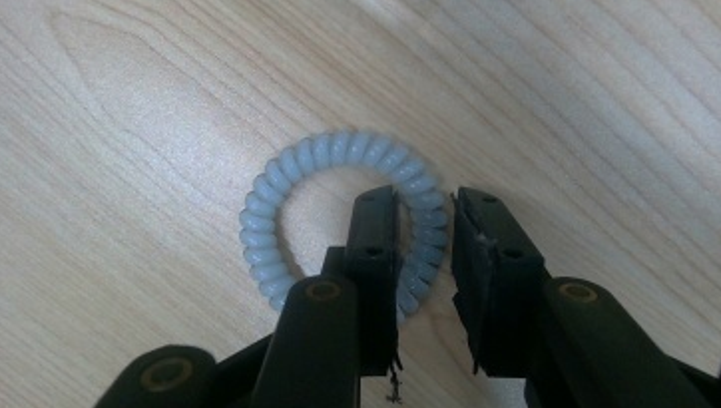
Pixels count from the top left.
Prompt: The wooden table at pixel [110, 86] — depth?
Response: 11.9 centimeters

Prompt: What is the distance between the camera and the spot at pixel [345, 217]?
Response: 11.7 centimeters

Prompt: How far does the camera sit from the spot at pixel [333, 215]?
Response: 11.7 centimeters

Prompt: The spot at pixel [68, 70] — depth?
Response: 11.9 centimeters

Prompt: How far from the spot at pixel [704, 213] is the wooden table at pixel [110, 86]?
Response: 16.0 centimeters

